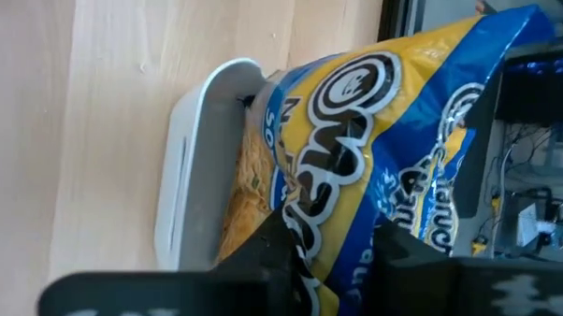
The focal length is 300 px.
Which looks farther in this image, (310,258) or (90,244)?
(90,244)

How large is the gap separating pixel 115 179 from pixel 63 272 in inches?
2.17

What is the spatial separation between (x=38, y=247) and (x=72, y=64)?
0.095 m

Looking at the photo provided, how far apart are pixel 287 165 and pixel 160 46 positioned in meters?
0.137

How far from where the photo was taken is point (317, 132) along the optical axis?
8.0cm

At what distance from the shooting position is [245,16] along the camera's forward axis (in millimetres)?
211

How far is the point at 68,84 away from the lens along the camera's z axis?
0.156 m

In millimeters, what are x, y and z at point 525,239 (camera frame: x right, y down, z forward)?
(1719, 577, 2128)

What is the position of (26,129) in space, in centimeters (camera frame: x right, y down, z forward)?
(-12.5, -1.4, 14.8)

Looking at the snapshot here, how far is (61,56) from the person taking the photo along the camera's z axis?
0.154 meters

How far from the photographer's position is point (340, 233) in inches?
2.71

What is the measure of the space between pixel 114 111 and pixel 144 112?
0.016 metres

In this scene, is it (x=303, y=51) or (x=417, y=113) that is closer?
(x=417, y=113)

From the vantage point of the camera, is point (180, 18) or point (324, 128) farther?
point (180, 18)

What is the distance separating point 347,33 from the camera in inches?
10.48

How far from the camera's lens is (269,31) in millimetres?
222

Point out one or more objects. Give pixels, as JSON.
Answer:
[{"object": "white bin", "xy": [197, 170]}]

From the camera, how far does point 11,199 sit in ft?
0.480
